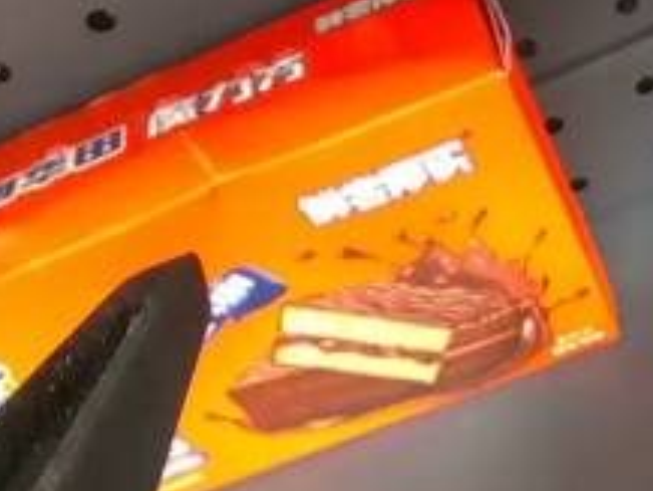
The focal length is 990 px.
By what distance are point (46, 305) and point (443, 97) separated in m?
0.09

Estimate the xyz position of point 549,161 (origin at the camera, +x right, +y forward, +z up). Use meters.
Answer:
(0.044, 0.194, 0.017)

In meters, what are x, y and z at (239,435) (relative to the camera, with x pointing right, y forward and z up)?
(-0.021, 0.247, -0.047)

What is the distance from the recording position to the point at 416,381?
239mm

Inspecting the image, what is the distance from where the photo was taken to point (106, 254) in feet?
0.63

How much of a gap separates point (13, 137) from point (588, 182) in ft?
0.45

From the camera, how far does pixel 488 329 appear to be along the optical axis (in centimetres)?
22.6

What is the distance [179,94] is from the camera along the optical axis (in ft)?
0.66

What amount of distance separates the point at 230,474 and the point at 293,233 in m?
0.09

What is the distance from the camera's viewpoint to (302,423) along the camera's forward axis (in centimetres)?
24.7

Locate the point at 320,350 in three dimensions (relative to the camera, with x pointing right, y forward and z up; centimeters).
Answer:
(-0.1, 22.4, -2.4)

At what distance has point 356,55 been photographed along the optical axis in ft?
0.61

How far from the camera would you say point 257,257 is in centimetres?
19.8

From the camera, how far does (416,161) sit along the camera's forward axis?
0.18 m

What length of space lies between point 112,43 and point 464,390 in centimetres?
11.1

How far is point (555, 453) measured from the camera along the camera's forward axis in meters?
0.23

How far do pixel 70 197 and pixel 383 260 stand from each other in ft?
0.20
